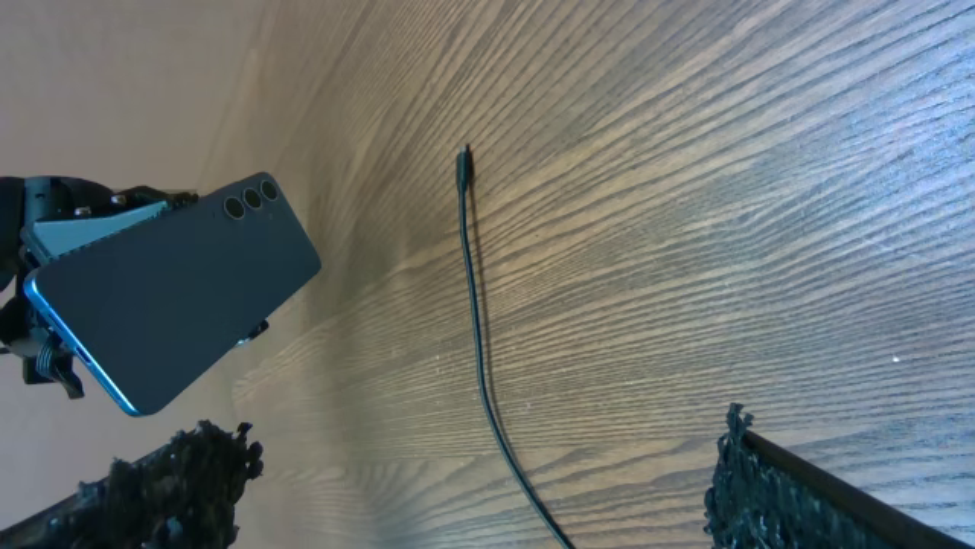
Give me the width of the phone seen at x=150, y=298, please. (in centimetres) 7.4 cm or so.
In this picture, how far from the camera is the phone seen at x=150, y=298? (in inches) It's about 8.9 in away.
